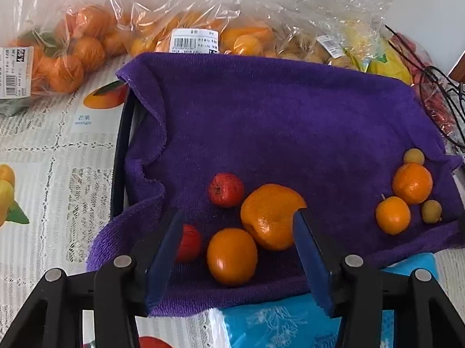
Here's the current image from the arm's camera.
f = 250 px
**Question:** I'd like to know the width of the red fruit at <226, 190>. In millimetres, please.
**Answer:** 26 millimetres

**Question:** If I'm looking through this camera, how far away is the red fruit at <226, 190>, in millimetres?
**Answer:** 166 millimetres

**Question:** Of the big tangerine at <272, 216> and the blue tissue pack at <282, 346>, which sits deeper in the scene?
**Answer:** the big tangerine

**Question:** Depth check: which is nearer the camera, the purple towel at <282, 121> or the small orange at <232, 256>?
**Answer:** the small orange

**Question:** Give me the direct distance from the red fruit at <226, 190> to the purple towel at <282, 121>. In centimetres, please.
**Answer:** 10.4 centimetres

